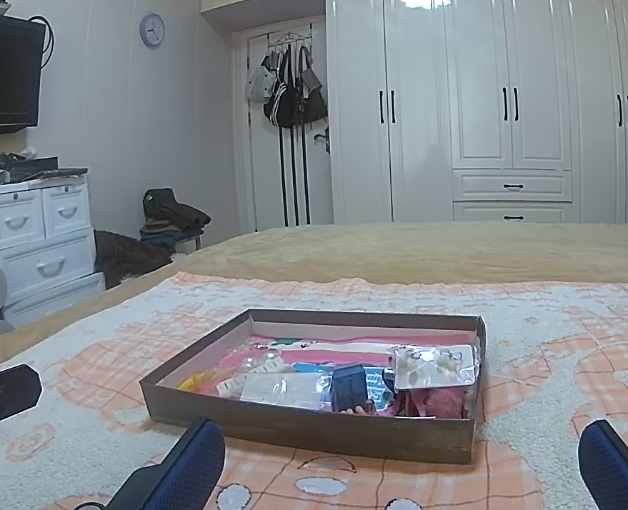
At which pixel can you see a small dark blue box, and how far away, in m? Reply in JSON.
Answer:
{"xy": [351, 387], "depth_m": 0.351}

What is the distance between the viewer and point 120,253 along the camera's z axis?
1823mm

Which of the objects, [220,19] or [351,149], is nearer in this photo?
[351,149]

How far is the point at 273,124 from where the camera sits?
353.4 centimetres

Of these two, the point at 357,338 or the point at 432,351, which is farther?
the point at 357,338

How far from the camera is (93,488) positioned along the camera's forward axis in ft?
0.875

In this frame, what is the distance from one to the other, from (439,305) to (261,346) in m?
0.262

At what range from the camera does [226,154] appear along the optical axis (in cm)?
356.8

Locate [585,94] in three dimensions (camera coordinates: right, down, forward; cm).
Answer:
(168.1, -110.3, 231.1)

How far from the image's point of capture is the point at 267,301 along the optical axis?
745 millimetres

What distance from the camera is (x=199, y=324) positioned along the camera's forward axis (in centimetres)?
64.6

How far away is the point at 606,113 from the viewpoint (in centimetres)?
228.3

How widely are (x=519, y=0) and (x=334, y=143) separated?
1610 millimetres

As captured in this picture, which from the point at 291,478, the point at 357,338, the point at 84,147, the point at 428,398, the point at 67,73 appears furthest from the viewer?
the point at 84,147

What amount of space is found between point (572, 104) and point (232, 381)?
2829 millimetres

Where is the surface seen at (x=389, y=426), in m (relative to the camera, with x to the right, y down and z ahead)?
(0.050, 0.121, 0.289)

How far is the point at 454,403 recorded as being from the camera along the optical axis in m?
0.309

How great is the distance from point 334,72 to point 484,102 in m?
1.004
